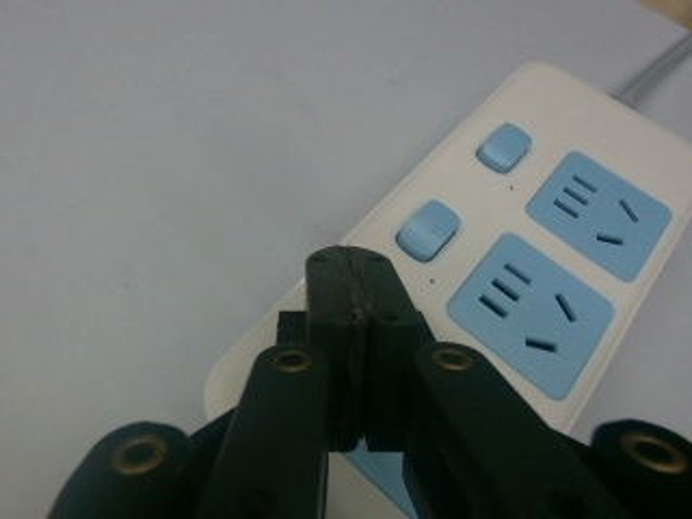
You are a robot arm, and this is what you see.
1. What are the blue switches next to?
The blue socket panels
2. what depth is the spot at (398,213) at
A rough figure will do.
131 mm.
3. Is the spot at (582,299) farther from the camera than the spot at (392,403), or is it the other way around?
The spot at (582,299).
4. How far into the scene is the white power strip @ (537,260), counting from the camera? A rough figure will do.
130 mm.
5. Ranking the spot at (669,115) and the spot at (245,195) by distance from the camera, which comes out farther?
The spot at (669,115).
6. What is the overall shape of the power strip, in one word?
Rectangular
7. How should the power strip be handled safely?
Grip it by its plastic casing and keep metal and liquids out of the socket slots.
